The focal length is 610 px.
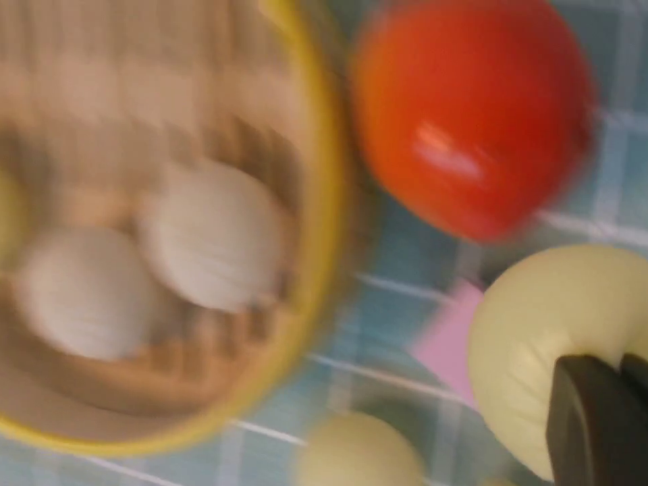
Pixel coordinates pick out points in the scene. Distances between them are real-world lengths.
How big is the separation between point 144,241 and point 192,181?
49 millimetres

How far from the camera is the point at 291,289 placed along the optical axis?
238 millimetres

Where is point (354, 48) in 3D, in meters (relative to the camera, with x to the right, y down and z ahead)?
(0.012, -0.079, 0.249)

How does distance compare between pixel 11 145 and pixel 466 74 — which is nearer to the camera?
pixel 466 74

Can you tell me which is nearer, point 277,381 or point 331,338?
point 277,381

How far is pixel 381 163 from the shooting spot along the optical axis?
190 millimetres

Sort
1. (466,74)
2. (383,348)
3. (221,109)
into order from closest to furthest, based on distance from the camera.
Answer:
(466,74) → (221,109) → (383,348)

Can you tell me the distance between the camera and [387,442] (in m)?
0.245

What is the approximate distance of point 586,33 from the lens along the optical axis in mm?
224

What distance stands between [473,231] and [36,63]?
0.196 metres

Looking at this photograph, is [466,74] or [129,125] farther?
[129,125]

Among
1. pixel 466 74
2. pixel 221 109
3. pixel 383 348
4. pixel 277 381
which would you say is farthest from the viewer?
pixel 383 348

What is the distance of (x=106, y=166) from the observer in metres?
0.265

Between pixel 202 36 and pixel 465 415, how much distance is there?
18.5 centimetres

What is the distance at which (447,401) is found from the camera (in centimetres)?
25.9

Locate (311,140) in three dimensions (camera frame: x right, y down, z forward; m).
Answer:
(-0.004, -0.031, 0.188)

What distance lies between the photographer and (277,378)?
21.1 cm

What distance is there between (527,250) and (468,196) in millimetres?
72

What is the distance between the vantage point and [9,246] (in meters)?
0.255

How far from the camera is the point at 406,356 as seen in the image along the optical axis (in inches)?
10.30

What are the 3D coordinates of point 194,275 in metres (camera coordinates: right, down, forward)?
(-0.046, 0.011, 0.220)

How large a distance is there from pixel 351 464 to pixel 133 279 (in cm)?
11.1

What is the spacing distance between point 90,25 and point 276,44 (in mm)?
82
